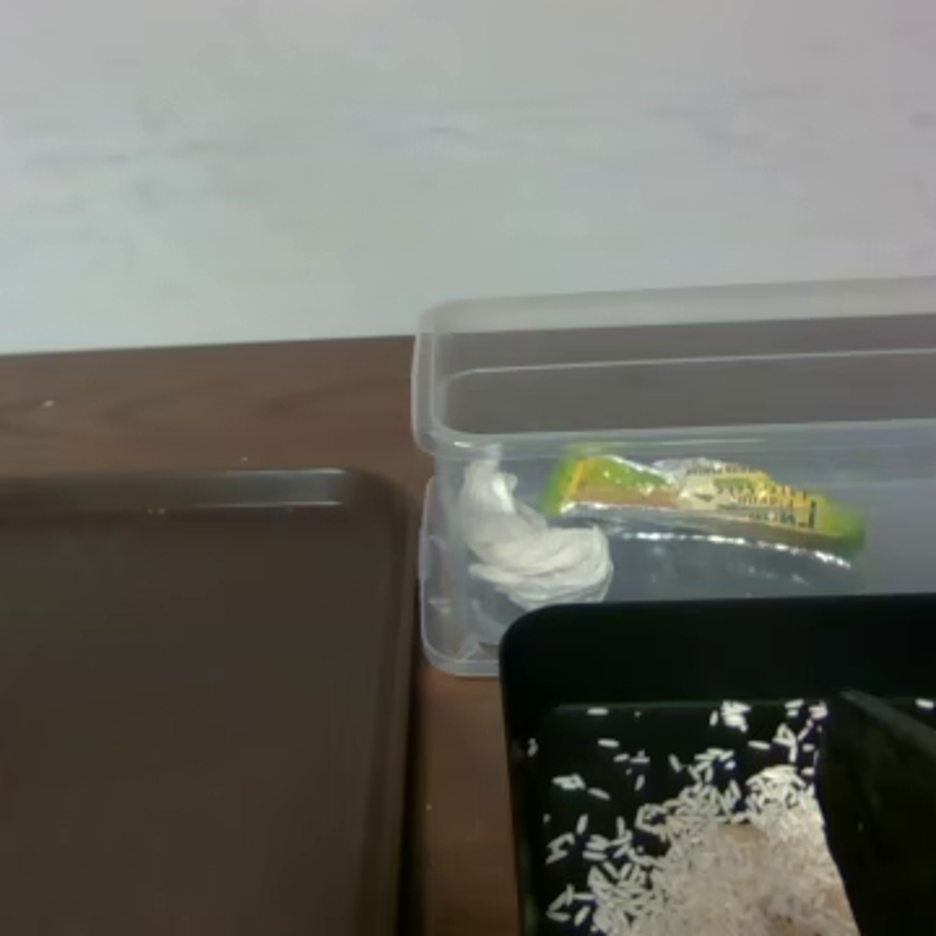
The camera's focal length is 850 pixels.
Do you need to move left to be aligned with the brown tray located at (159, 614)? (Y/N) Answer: Y
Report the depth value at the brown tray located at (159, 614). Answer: about 371 millimeters
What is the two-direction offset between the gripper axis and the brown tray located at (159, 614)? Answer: 100 millimeters left, 143 millimeters down
